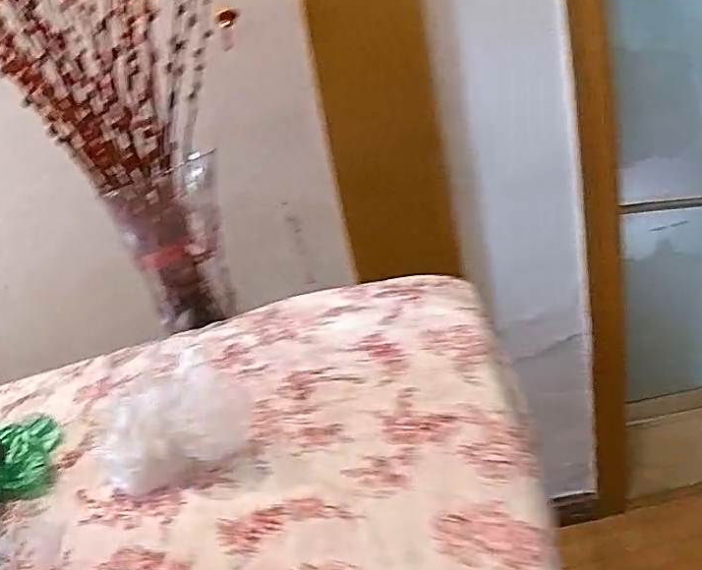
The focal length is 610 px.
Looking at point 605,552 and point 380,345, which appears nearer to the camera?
point 380,345

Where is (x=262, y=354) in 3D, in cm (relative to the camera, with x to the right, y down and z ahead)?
(-6.8, 5.0, 45.9)

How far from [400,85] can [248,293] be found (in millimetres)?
400

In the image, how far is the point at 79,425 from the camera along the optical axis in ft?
1.434

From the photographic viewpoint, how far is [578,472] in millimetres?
1085

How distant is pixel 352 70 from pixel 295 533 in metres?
0.706

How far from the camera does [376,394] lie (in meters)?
0.364

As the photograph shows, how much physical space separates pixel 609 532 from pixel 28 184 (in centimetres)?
130.8

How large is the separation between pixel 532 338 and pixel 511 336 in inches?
1.43

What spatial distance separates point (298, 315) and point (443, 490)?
0.259 meters

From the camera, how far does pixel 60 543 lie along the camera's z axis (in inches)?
12.01

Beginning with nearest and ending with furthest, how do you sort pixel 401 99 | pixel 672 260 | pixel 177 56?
pixel 177 56 → pixel 401 99 → pixel 672 260

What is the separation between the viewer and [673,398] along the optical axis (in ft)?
4.445

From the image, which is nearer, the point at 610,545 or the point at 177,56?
the point at 177,56

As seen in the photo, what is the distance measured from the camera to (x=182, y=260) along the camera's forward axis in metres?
0.635

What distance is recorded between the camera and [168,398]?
0.323 m

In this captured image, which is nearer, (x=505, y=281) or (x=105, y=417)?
(x=105, y=417)

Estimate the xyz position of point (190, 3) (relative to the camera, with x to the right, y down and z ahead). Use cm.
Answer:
(-18.6, -30.5, 58.5)

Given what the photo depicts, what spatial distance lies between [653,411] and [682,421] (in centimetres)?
8.3

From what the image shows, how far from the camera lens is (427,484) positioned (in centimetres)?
27.5

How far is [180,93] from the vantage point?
62.1 cm

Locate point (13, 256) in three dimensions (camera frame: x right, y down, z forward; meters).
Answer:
(-0.619, -0.088, 0.980)

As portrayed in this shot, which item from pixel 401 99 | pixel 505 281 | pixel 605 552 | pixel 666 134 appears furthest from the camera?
pixel 666 134
